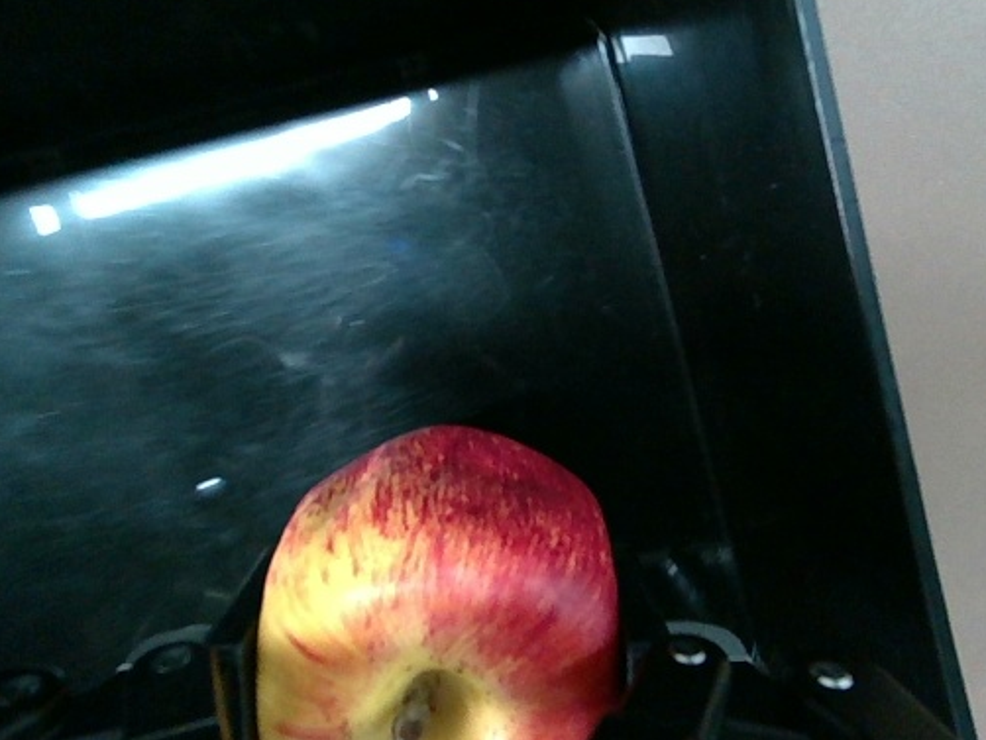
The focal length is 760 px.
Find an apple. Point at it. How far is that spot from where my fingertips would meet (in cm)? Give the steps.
Where the fingertips would meet: at (451, 580), depth ≈ 16.4 cm
Apple: at (442, 599), depth ≈ 12.0 cm
Forward = object depth − fingertip depth = 12.0 − 16.4 = -4.4 cm
Right of the fingertips ≈ 0.1 cm
Down from the fingertips ≈ -1.4 cm
Straight-line distance = √(forward² + right² + down²) = √((-4.4)² + 0.1² + (-1.4)²) = 4.6 cm
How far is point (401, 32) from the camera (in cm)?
20.6
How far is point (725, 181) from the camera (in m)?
0.181
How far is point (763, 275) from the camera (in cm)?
17.7
